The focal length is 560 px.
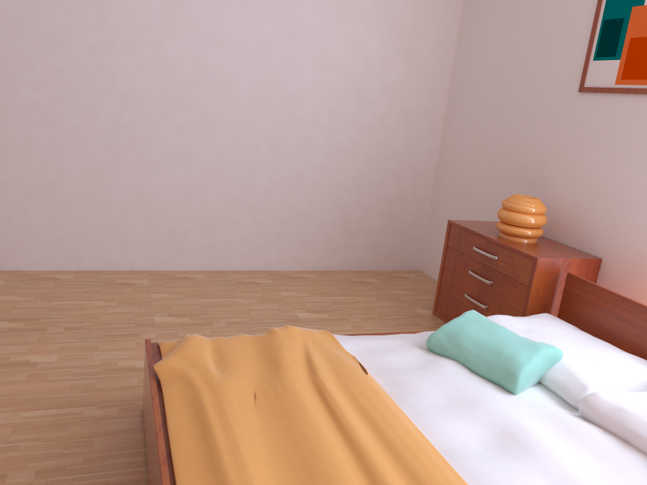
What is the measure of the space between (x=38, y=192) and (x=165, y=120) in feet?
2.93

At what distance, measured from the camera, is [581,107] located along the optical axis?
301cm

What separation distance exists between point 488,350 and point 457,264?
1295mm

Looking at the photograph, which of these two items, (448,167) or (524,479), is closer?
(524,479)

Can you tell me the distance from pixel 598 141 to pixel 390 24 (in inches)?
67.4

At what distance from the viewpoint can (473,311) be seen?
2378 mm

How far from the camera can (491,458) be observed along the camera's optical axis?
5.26 feet

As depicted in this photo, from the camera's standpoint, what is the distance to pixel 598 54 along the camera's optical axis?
9.53 ft

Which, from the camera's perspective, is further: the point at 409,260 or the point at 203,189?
the point at 409,260

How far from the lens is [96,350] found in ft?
8.59

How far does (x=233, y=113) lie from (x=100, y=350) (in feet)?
5.90

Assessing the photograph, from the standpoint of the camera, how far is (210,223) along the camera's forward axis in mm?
3859

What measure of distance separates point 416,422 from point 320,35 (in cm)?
285

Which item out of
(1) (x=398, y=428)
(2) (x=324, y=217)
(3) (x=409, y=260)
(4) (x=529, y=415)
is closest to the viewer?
(1) (x=398, y=428)

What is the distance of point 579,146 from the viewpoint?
3.02 metres

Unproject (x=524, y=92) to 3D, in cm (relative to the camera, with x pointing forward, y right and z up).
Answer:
(343, 123, 92)

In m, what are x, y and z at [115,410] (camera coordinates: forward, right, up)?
(2.16, -0.80, -0.65)

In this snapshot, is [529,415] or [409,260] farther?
[409,260]

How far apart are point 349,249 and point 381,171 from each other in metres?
0.64

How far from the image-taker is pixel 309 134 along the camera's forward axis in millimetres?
3930

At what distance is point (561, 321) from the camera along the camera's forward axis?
8.43ft

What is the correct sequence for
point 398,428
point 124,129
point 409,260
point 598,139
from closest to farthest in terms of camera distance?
point 398,428 < point 598,139 < point 124,129 < point 409,260

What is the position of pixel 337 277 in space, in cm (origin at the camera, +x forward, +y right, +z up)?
(412, 10, -26)
